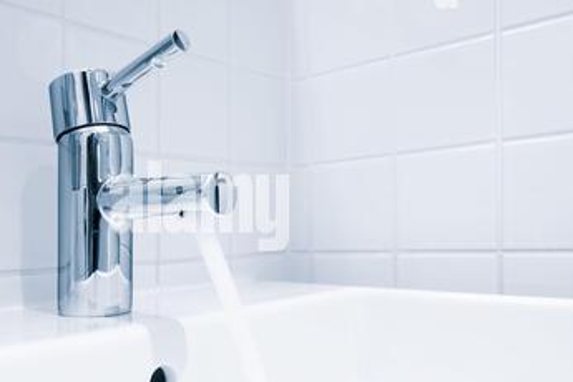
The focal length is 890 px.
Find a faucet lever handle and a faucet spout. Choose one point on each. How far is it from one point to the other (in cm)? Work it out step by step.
Faucet lever handle: pixel (146, 63), depth ~ 54.2 cm
Faucet spout: pixel (165, 196), depth ~ 52.2 cm
Difference across the image ~ 8.3 cm
Depth difference = 54.2 - 52.2 = 2.0 cm
Distance = sqrt(difference across the image**2 + depth difference**2) = sqrt(8.3**2 + 2.0**2) = 8.5 cm
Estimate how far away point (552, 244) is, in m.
0.68
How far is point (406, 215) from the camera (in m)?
0.77
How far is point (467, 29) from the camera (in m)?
0.73
